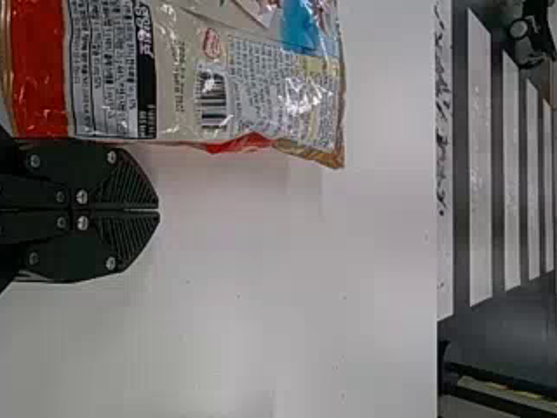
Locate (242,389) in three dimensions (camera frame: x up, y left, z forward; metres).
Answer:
(-0.126, 0.025, 0.263)

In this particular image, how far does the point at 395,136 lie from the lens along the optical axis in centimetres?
42.8

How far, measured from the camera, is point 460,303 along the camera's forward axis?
262.8cm

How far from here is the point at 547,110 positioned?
5.031 meters

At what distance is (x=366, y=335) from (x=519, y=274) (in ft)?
13.678

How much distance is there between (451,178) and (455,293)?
30.64 inches

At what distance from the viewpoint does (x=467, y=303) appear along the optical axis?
107.18 inches

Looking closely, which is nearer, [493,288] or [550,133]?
[493,288]

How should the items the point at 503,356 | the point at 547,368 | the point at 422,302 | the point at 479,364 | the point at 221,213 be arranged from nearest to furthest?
the point at 221,213 → the point at 422,302 → the point at 479,364 → the point at 503,356 → the point at 547,368

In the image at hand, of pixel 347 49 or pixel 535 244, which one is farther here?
pixel 535 244

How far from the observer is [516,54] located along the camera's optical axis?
3.869m

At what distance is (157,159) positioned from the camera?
225 millimetres

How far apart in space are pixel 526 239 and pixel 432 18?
4.353m

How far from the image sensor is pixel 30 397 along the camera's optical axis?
0.180 meters

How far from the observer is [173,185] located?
0.230 meters

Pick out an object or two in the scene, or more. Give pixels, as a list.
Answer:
- barcode (213, 96)

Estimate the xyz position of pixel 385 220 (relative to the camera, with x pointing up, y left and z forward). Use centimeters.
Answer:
(-1.2, -11.5, 40.8)

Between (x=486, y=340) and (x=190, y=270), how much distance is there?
3.448m
